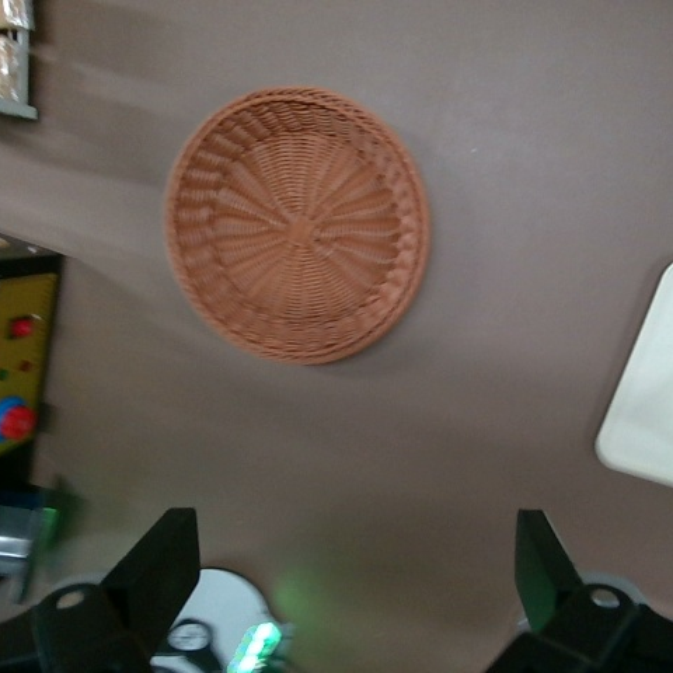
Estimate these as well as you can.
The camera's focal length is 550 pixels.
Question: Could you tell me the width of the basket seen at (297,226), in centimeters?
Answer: It's about 29.3 centimeters across.

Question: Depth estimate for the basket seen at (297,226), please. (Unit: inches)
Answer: 24.7 inches or so.

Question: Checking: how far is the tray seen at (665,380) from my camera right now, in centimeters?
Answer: Looks like 63.8 centimeters.

